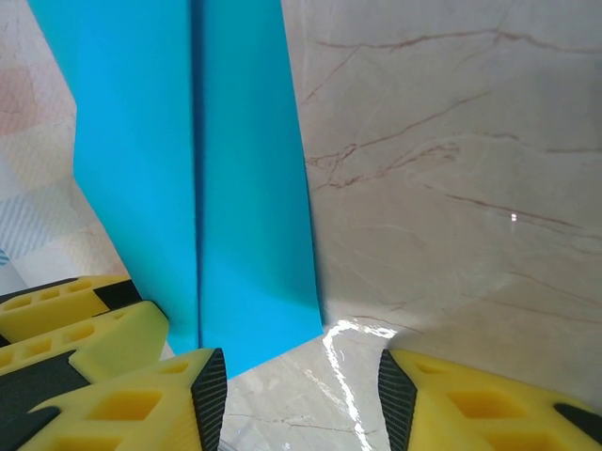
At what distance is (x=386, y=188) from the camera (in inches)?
2.68

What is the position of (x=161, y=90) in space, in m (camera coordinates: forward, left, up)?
(0.090, 0.033, 0.033)

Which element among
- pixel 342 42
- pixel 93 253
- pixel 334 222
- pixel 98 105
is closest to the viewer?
pixel 342 42

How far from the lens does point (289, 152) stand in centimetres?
7.8

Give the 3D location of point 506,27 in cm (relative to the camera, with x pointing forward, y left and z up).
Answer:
(4.6, -2.6, 2.5)

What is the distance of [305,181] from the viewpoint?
0.261 ft

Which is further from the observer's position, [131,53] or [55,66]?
[55,66]

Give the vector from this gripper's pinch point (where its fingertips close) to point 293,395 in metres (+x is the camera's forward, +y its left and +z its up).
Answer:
(0.044, 0.003, -0.028)

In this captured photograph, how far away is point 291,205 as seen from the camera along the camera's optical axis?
85mm

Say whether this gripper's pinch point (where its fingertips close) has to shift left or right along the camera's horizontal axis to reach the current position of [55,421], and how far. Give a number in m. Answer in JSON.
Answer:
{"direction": "left", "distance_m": 0.040}

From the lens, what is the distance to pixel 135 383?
71 mm

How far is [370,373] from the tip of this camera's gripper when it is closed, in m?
0.020

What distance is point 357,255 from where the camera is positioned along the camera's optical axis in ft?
0.266

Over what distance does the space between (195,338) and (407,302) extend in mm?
103

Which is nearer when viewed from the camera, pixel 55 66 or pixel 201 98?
pixel 201 98

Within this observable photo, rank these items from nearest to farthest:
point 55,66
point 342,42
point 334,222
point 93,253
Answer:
1. point 342,42
2. point 334,222
3. point 55,66
4. point 93,253

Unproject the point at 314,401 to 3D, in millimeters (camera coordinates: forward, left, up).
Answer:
(128, -6, -61)

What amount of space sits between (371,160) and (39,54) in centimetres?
13.7

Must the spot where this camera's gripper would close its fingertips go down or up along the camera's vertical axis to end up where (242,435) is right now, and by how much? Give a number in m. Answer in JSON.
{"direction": "down", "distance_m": 0.081}

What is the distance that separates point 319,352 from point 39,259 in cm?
36.0

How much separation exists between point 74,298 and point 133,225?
58 millimetres

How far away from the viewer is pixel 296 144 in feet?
0.249

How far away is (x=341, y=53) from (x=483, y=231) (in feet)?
0.123

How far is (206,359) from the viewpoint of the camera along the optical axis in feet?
0.266

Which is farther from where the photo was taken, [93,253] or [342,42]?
[93,253]

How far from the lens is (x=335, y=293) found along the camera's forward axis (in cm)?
9.2

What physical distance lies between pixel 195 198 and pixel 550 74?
86mm
